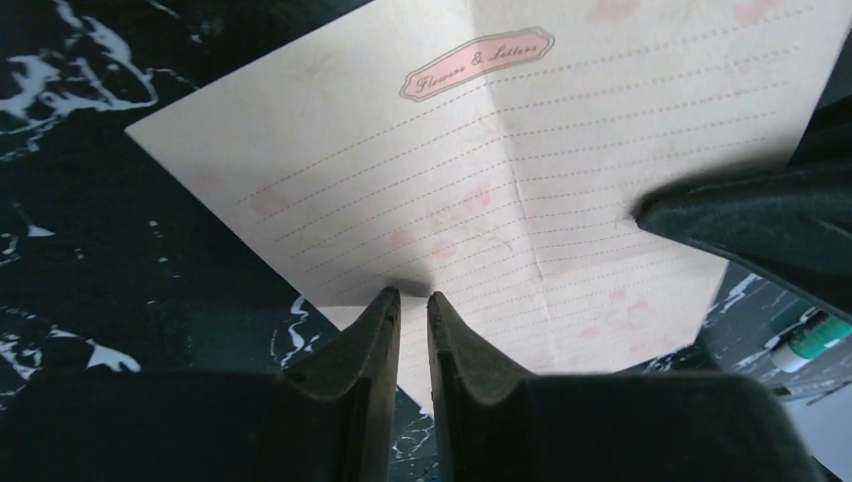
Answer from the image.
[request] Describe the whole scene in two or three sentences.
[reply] A sheet of lined, cream-coloured stationery with faint pink flowers and a pink label reading "Flowers & Letters" lies on a black surface with white marble-like veins. Dark gripper fingers reach in from the bottom, and another dark, tapered object comes in over the paper from the right. A small green and white item is partly visible near the right edge.
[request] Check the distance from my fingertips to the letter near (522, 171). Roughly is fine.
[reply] ~57 mm
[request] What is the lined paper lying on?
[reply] The lined paper is on a black surface with white marble-like veins.
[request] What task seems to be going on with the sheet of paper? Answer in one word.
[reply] Folding
